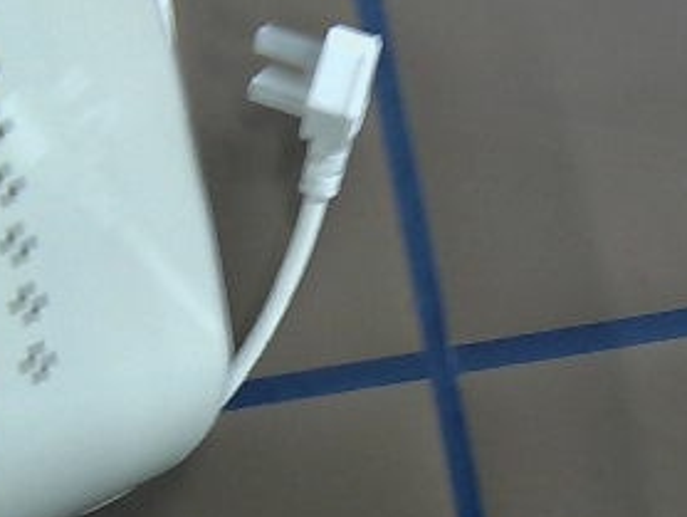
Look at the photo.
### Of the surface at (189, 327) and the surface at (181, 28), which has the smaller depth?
surface at (189, 327)

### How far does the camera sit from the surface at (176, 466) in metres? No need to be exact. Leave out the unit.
0.42

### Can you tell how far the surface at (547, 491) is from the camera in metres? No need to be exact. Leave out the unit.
0.39

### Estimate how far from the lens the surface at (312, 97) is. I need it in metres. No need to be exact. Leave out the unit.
0.37

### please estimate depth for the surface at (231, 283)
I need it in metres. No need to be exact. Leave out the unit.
0.41

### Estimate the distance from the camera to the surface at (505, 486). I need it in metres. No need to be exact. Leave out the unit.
0.39

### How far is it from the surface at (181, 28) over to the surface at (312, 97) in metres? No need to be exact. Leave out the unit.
0.07

